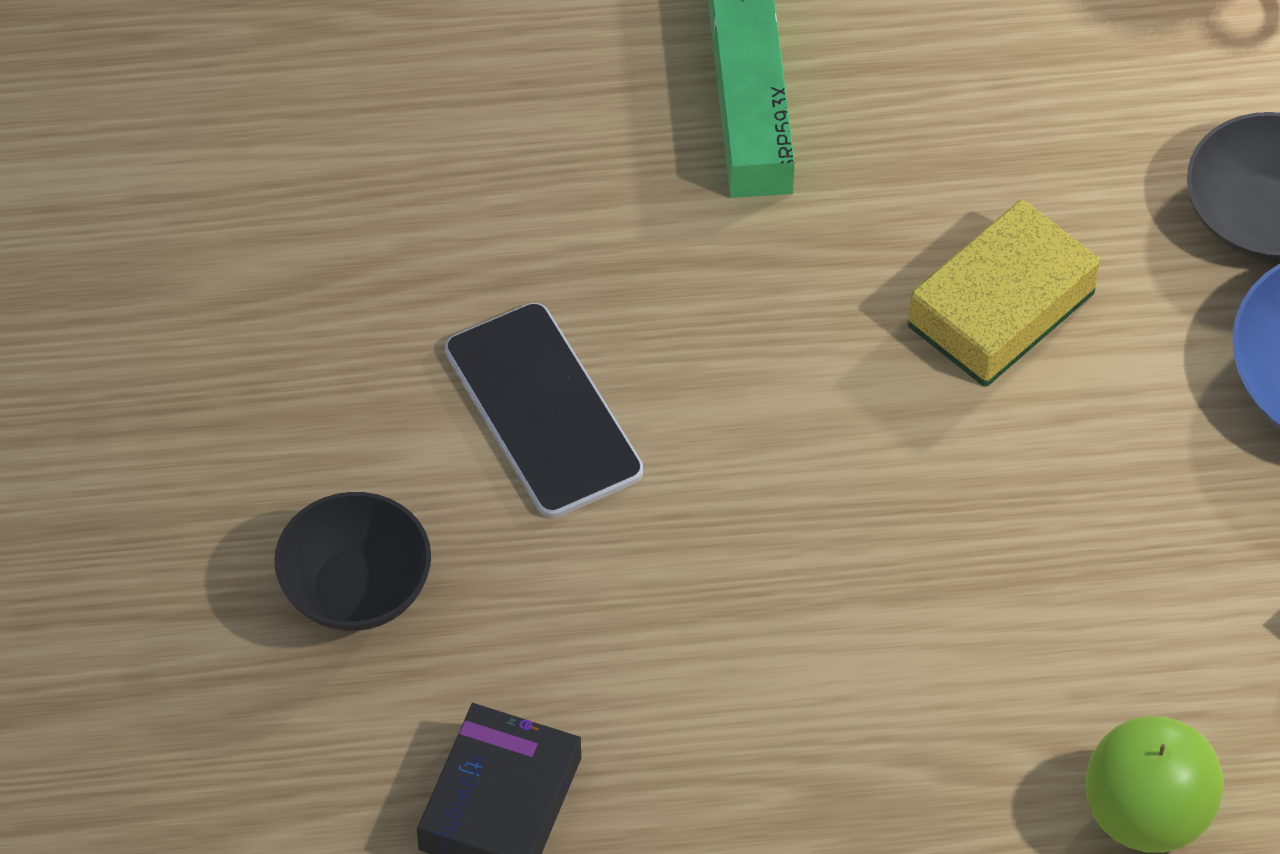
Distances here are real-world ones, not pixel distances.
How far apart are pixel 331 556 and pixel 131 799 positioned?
20.8 centimetres

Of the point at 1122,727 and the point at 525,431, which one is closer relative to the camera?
the point at 1122,727

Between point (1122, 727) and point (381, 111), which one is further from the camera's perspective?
point (381, 111)

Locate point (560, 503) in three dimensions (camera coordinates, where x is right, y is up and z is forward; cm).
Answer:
(-5.1, -4.9, 262.5)

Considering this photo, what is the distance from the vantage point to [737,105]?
276.5cm

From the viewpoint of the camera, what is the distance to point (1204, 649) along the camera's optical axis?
2576mm

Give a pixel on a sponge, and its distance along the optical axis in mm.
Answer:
(1003, 292), 2678 mm

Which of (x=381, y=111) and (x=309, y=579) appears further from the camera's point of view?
(x=381, y=111)

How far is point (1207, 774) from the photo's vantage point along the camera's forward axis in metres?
2.45

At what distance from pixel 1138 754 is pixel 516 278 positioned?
0.56 metres

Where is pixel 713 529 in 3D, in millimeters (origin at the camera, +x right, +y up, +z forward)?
(47, -66, 2624)

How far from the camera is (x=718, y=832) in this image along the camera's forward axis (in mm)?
2504

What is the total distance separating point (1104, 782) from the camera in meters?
2.46

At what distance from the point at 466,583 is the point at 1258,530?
0.51 meters

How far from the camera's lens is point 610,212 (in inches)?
108.74

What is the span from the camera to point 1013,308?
8.764ft

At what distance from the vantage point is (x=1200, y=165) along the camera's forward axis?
275.4 centimetres

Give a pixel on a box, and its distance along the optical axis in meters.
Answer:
(499, 786), 2.488 meters

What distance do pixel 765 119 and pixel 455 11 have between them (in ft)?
0.82
